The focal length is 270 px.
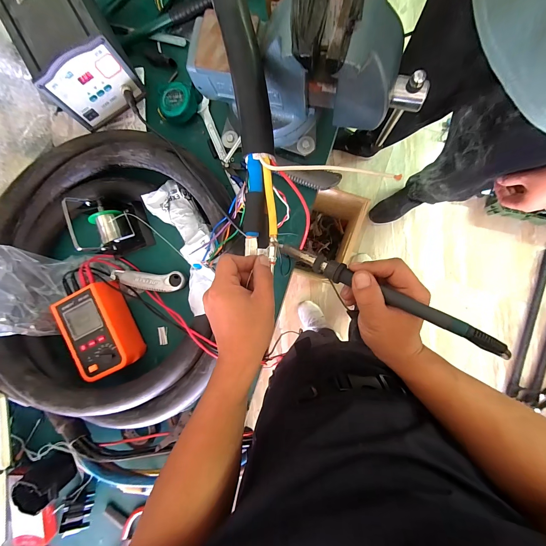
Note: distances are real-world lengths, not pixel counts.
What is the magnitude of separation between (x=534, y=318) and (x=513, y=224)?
426 mm

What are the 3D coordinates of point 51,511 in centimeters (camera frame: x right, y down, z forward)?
(-47.3, 51.0, 57.1)

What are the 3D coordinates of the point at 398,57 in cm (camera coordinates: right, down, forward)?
(15.2, -26.1, 32.4)

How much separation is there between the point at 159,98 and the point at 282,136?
0.242 m

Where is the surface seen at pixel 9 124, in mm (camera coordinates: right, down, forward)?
(-497, -279, 504)

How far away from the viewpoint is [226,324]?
269 millimetres

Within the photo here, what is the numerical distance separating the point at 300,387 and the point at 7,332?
496 mm

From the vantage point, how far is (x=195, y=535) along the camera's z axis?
0.806 feet

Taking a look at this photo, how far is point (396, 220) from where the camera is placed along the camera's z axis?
1.247 metres

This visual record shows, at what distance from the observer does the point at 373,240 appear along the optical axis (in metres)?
1.256

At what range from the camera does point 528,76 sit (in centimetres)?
34.3

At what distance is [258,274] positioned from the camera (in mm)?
296

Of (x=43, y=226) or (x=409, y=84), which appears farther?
(x=43, y=226)

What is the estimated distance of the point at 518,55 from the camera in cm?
33.6

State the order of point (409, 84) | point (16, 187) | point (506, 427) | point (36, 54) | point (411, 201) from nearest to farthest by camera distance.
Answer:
point (506, 427), point (409, 84), point (36, 54), point (16, 187), point (411, 201)

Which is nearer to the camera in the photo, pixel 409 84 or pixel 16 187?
pixel 409 84

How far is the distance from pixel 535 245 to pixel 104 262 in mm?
1612

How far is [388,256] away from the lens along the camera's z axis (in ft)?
4.098

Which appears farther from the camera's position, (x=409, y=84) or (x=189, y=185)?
(x=189, y=185)

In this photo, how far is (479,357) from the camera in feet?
4.097

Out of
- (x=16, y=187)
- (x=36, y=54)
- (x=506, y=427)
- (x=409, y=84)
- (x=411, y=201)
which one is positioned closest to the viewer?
(x=506, y=427)

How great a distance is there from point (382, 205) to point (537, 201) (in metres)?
0.863

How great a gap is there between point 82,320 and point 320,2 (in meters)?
0.574
